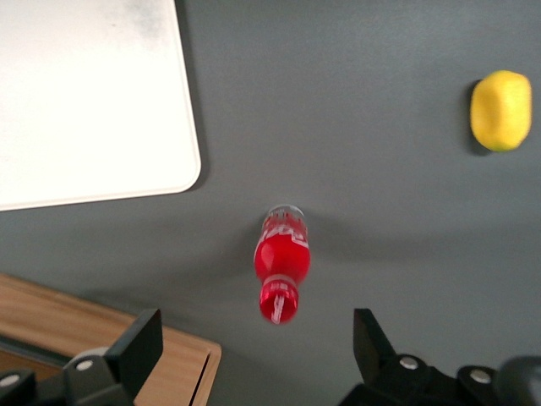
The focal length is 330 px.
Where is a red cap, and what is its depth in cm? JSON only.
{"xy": [279, 298], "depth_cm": 22.7}
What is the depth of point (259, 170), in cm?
38.7
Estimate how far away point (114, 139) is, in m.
0.382
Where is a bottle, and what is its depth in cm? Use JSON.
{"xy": [282, 251], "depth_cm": 27.8}
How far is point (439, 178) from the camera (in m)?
0.383
